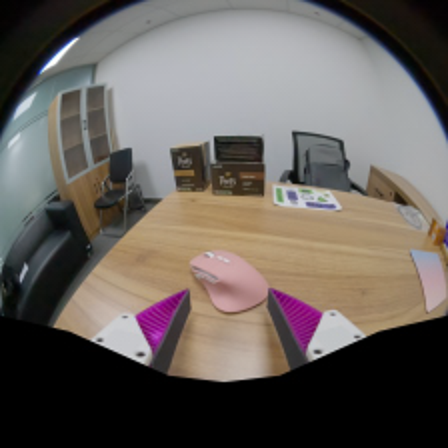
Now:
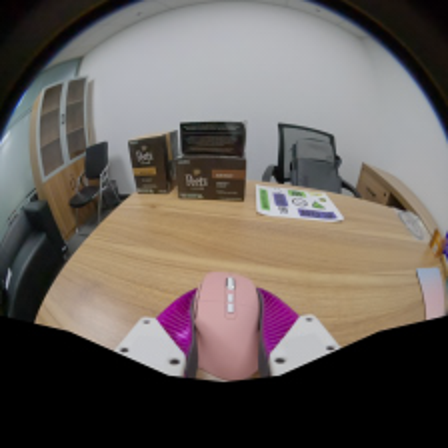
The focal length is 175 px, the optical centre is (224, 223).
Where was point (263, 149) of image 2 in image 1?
[279, 155]
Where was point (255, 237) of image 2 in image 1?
[272, 219]
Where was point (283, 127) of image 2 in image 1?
[296, 134]
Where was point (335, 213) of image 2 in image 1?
[335, 204]
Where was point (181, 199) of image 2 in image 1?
[214, 194]
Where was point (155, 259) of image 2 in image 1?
[200, 233]
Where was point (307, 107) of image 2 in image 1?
[318, 114]
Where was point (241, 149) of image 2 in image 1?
[260, 156]
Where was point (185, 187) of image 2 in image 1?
[218, 185]
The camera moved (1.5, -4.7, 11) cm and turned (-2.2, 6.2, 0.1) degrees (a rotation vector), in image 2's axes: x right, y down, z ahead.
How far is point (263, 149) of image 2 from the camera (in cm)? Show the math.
In image 1: (279, 155)
Lens distortion: too large to triangulate
Estimated depth ≈ 143.4 cm
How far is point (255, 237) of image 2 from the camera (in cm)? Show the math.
In image 1: (272, 219)
Lens distortion: small
Corrected for the turn = (272, 219) rotated by (2.2, -6.2, -0.1) degrees = (252, 212)
Shift in y = 212 - 237 = -25 px
Pixels from centre = 212 - 223 = -11 px
Depth = (focal length * move down - pixels from centre * move ahead) / shift = (175 * (-4.7) - (-11) * 11) / (-25) = (-822.5 - (-121)) / (-25) = -701.5 / (-25) = 28.1 cm
